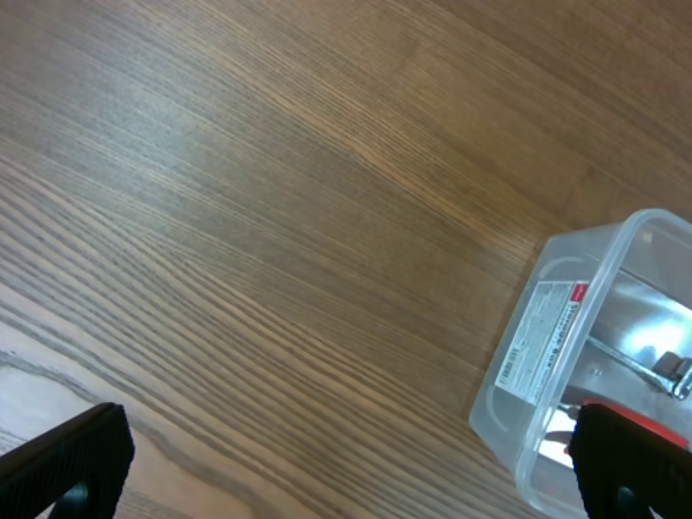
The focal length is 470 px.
> Depth to the spot at pixel (179, 196), please. Answer in inches.
Around 12.4 in
> Let me check the distance from the spot at pixel (244, 482) to the spot at pixel (253, 251). Answer in inches.
Around 6.3 in
> What is the depth value of the spot at pixel (176, 235) (inches)?
Around 12.4 in
> Distance of the spot at pixel (23, 420) from the lens (inches)?
Around 11.9 in
> the depth at the spot at pixel (505, 105) (inches)?
Around 13.8 in
> Give an estimate of the distance between the spot at pixel (23, 420) and the spot at pixel (500, 316). Answer in inches.
Around 13.1 in
> How far into the scene is the spot at pixel (500, 316), counting from the camera (inches)?
Around 13.8 in
> the camera and the spot at pixel (253, 251) more than 20 in apart? Yes or no?
No
